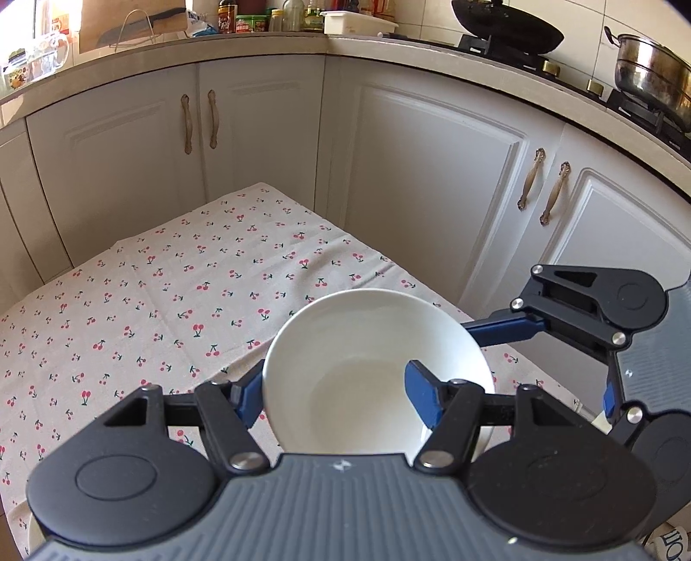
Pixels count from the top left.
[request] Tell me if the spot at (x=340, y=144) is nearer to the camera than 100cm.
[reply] yep
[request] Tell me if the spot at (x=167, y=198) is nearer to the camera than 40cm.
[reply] nope
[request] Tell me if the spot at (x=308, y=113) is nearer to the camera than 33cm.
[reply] nope
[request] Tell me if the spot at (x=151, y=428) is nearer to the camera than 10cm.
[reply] yep
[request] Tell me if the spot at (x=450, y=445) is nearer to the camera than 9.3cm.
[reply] yep
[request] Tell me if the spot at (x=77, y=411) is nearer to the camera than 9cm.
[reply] nope
